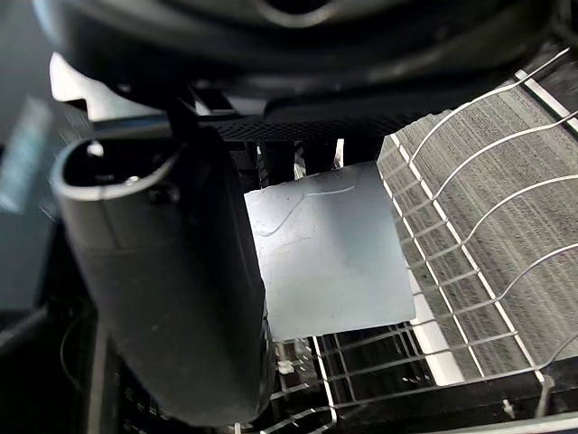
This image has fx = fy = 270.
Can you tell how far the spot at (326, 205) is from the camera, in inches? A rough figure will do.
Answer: It's about 4in away.
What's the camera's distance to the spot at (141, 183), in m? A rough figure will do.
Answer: Depth: 0.04m.
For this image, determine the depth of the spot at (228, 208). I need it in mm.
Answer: Maybe 61mm.
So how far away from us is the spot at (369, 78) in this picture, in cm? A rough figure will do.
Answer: About 5cm from the camera.
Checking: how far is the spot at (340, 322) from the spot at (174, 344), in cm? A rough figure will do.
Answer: Best guess: 6cm.
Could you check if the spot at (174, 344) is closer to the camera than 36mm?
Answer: no
